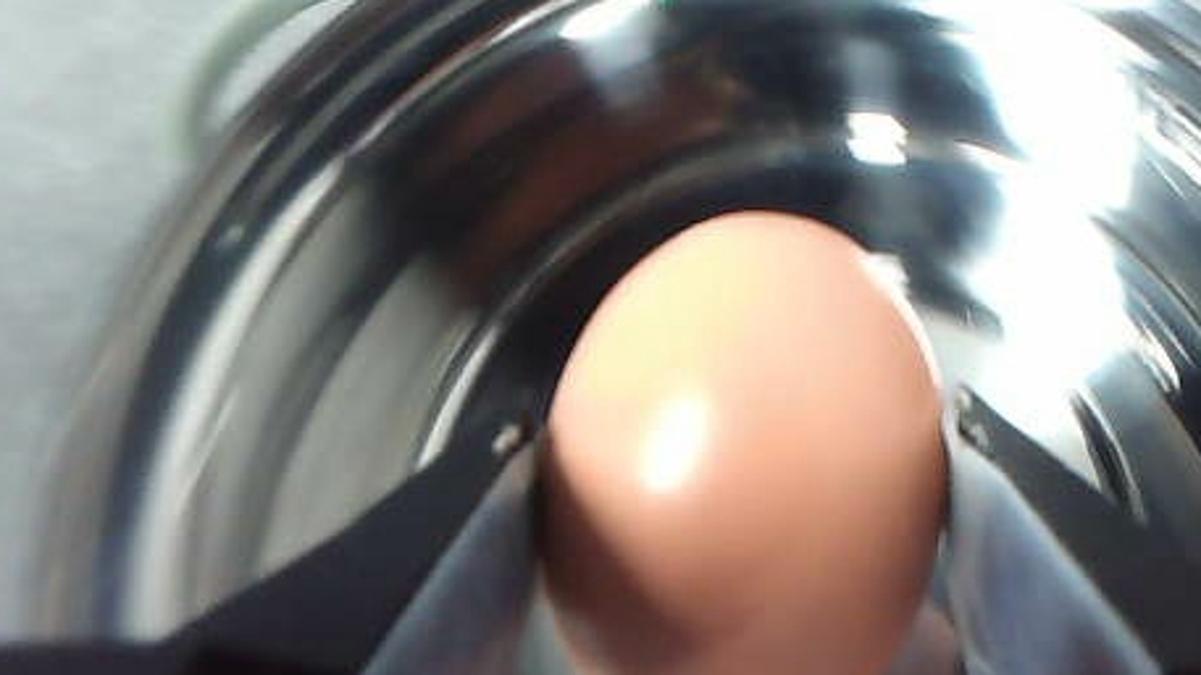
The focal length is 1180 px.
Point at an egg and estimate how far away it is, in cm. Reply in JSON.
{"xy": [742, 455], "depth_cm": 10.6}
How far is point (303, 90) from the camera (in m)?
0.24
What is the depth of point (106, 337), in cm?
22.3
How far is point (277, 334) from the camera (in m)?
0.24
